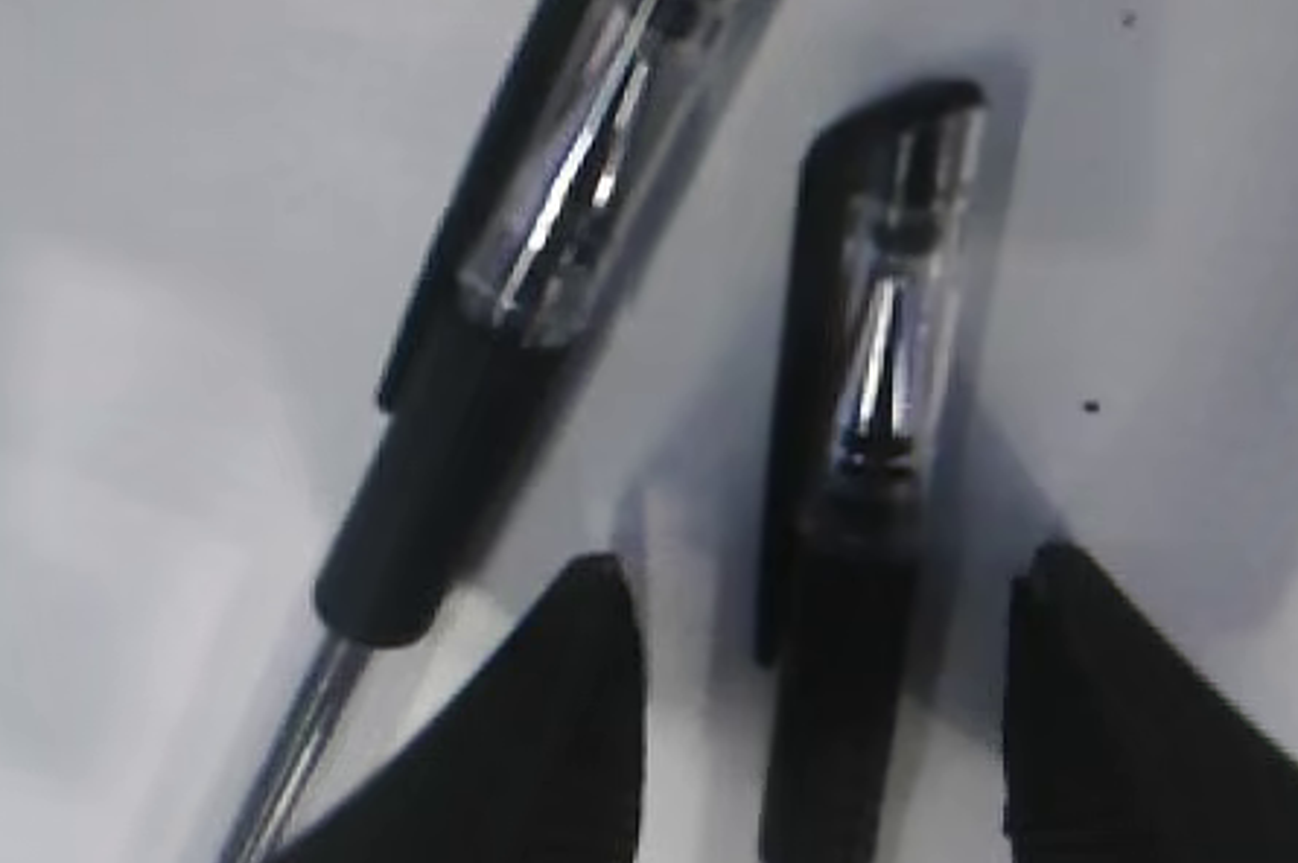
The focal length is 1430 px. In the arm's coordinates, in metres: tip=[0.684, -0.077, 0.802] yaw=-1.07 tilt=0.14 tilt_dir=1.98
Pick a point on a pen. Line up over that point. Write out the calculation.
Pen: pixel (870, 310)
Where the gripper would land: (817, 592)
Gap right in the picture ≈ 0.004 m
Gap up in the picture ≈ 0.028 m
Picture right, in the arm's axes = (cos(yaw), sin(yaw)) = (cos(-1.07), sin(-1.07)) = (0.480, -0.877)
Picture up, in the arm's axes = (-sin(yaw), cos(yaw)) = (0.877, 0.480)
Move = gap right × picture right + gap up × picture up = 0.004 × (0.480, -0.877) + 0.028 × (0.877, 0.480) = (0.026, 0.010) m
Target = tip + move = (0.684, -0.077) + (0.026, 0.010) = (0.710, -0.067) m
Distance to move = √(0.026² + 0.010²) = 0.028 m
Lined up before moving (within 0.02 m)? 0.028 ≥ 0.02, so no
